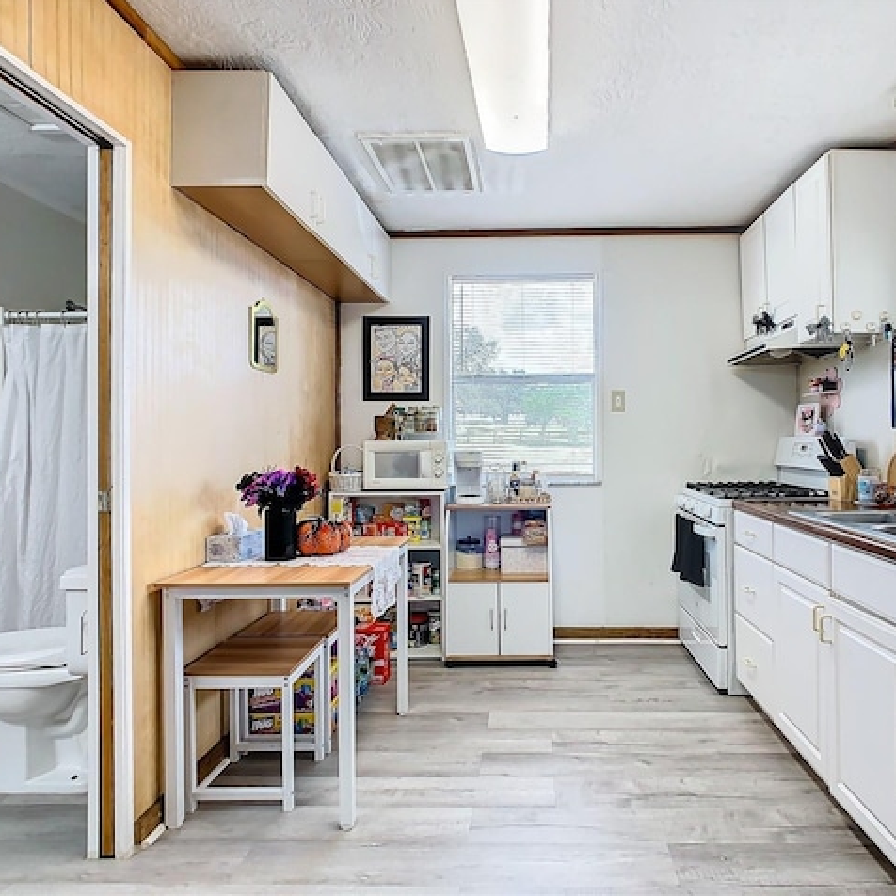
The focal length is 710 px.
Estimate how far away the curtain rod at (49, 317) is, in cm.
301.6
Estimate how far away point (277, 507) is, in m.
2.488
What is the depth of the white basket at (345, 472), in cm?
390.6
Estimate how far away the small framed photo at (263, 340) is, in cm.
305.4
